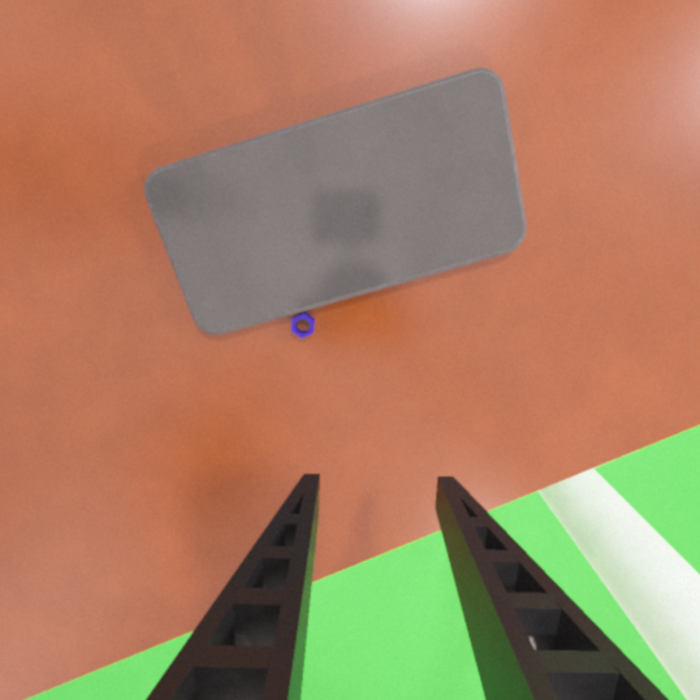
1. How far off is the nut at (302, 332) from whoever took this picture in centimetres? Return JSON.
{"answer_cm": 19.3}
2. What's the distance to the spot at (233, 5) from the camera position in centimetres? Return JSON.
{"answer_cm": 16.1}
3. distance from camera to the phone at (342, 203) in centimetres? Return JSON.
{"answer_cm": 17.3}
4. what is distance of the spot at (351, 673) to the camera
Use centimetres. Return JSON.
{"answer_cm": 135.5}
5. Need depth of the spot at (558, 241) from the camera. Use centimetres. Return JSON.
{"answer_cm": 18.6}
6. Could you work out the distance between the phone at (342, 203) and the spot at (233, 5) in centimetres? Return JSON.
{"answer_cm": 8.1}
